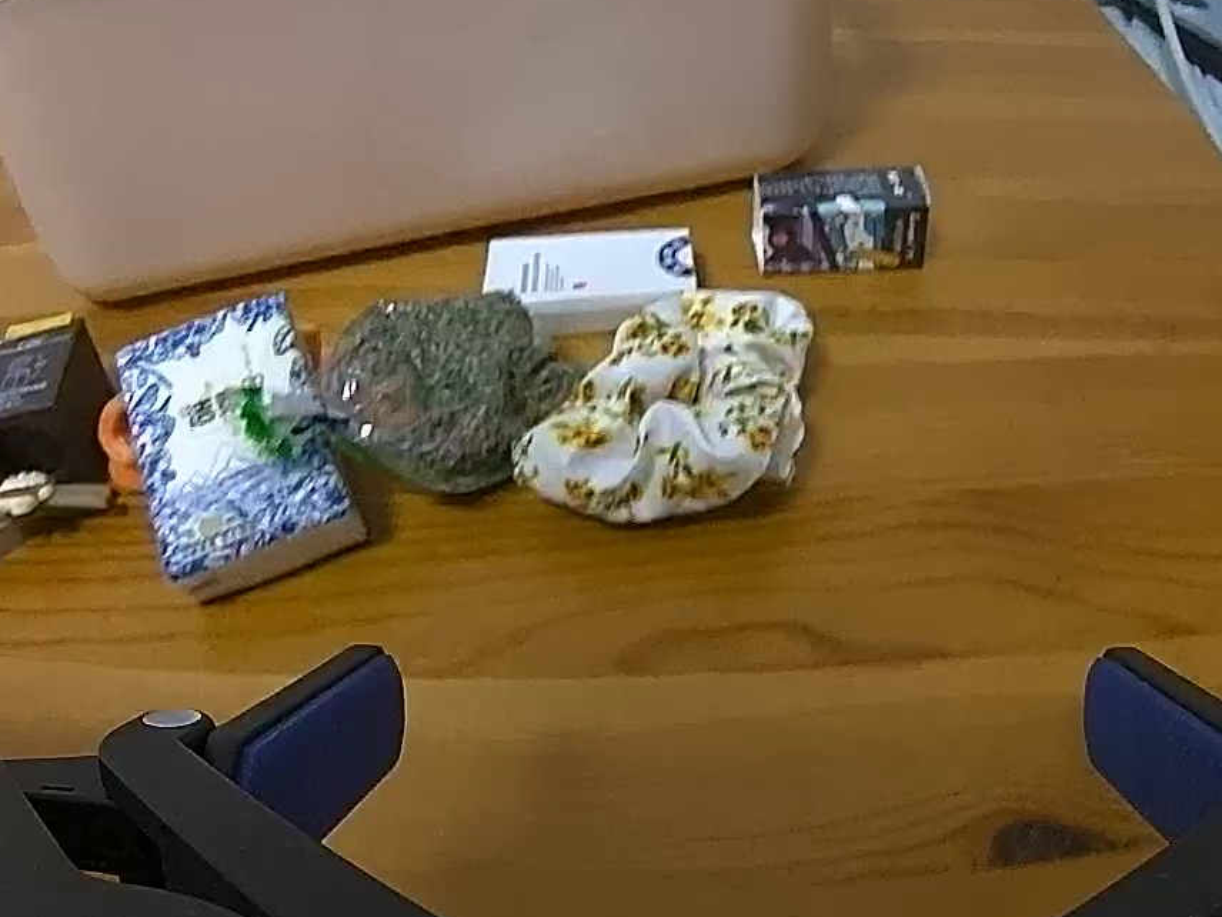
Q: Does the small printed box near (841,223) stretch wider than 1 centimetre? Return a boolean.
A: True
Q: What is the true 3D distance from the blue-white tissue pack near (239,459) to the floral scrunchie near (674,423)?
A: 9.5 centimetres.
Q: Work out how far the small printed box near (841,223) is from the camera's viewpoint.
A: 29.3 centimetres.
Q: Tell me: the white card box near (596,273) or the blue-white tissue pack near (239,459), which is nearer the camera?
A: The blue-white tissue pack.
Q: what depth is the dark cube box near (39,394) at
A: 22.3 centimetres.
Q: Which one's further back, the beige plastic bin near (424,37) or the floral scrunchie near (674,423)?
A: The beige plastic bin.
